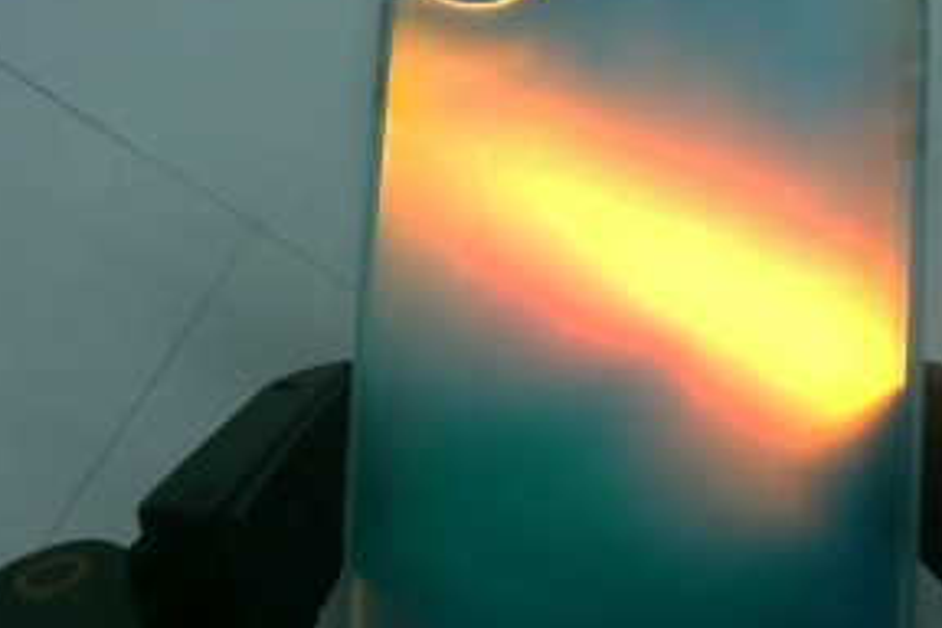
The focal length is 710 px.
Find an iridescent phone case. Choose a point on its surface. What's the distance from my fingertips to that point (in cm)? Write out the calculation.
Where the fingertips would meet: pixel (617, 410), depth: about 11.2 cm
Iridescent phone case: pixel (636, 354), depth: about 8.6 cm
Ahead = object depth - fingertip depth = 8.6 - 11.2 = -2.6 cm
Right of the fingertips: about 0.0 cm
Down from the fingertips: about -0.8 cm
Straight-line distance = sqrt(ahead^2 + right^2 + down^2) = sqrt((-2.6)^2 + 0.0^2 + (-0.8)^2) = 2.7 cm
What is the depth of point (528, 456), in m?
0.085
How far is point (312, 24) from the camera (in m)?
0.108
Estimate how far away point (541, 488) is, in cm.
8.5
